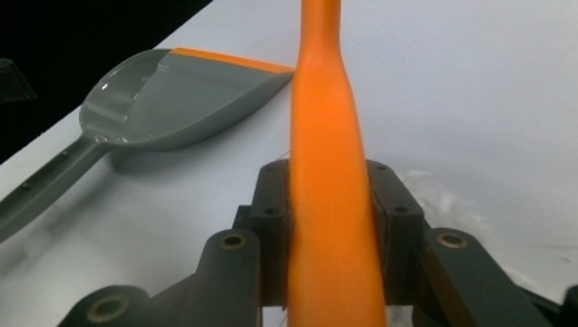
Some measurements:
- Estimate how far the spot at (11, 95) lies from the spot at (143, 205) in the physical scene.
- 104 millimetres
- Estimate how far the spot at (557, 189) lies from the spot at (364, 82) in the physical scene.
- 145 millimetres
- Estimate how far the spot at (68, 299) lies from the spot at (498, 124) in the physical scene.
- 291 millimetres
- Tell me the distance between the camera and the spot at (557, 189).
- 166 millimetres
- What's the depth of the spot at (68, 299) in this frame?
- 216 millimetres
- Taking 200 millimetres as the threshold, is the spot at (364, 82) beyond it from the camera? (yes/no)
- yes
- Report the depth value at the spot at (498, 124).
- 202 millimetres
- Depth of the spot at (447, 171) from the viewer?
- 193 millimetres
